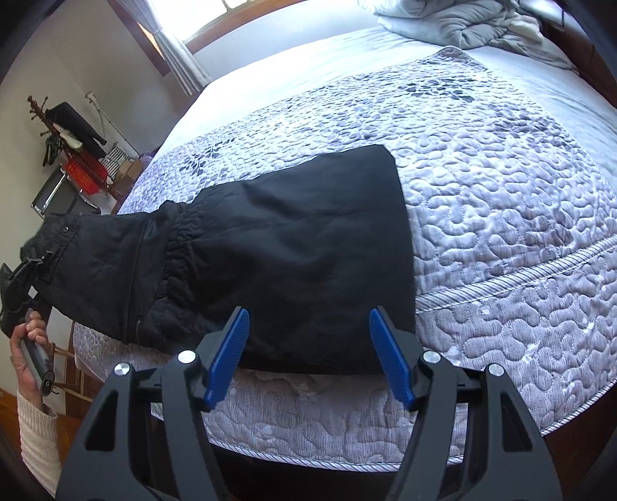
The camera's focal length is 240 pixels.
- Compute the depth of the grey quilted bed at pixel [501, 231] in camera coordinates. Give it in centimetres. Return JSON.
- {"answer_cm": 18.6}
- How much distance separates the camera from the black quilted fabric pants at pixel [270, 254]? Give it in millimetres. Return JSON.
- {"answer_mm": 201}
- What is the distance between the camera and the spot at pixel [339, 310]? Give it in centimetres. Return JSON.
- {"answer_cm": 17.4}
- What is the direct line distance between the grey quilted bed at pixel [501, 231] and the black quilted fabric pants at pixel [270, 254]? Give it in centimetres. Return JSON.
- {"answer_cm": 23.5}
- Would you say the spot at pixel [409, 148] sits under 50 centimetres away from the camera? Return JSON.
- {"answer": true}
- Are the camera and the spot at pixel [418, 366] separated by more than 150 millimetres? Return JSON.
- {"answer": false}
